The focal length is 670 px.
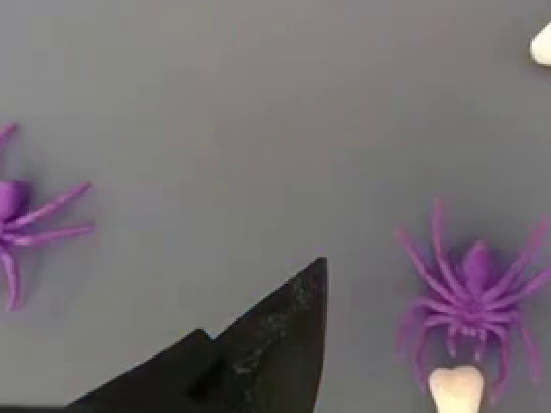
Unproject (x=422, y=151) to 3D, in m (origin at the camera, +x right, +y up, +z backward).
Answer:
(0.027, 0.010, -0.118)

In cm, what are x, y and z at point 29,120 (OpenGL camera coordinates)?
(-4.6, 1.6, -13.1)

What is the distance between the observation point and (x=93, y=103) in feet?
0.423

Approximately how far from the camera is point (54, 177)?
13.1 cm

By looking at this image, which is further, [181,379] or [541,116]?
[541,116]

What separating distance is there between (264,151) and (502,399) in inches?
2.46

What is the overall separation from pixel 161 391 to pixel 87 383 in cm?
7.2

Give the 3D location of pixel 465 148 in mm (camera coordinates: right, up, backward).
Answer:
(34, 10, -116)

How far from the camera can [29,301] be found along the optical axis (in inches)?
5.24

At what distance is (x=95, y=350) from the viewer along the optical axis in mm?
131

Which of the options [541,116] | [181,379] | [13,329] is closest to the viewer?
[181,379]

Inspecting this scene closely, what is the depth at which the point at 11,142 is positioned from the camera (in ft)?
0.434

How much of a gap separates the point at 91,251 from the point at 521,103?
8.4 cm

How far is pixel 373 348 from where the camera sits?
4.78 inches

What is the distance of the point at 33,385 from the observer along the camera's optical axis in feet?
0.439

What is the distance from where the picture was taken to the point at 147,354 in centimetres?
12.9

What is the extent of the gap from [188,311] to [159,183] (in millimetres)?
24

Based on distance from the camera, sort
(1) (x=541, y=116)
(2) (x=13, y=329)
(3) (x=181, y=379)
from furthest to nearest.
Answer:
(2) (x=13, y=329) > (1) (x=541, y=116) > (3) (x=181, y=379)

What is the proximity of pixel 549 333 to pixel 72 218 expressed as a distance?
9.0 centimetres

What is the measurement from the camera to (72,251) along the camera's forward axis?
0.131 meters

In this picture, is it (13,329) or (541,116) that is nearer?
(541,116)
